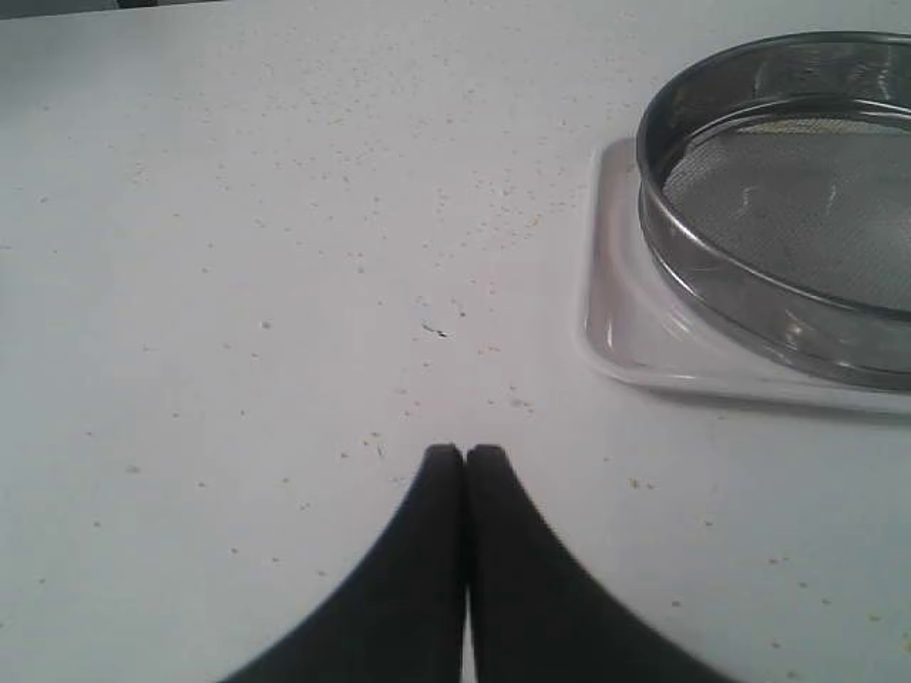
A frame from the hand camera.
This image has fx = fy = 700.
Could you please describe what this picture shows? A round metal sieve rests on a pale rectangular tray on a white surface scattered with small dark specks, with the dark tips of a gripper at the bottom.
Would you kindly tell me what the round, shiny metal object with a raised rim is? A sieve
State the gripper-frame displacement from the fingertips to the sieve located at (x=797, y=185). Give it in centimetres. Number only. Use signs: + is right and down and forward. +18.0, -0.2, +27.2
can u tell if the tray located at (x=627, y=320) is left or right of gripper right
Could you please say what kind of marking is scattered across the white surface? Small dark specks
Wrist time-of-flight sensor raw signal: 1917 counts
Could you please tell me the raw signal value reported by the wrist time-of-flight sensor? 1917 counts
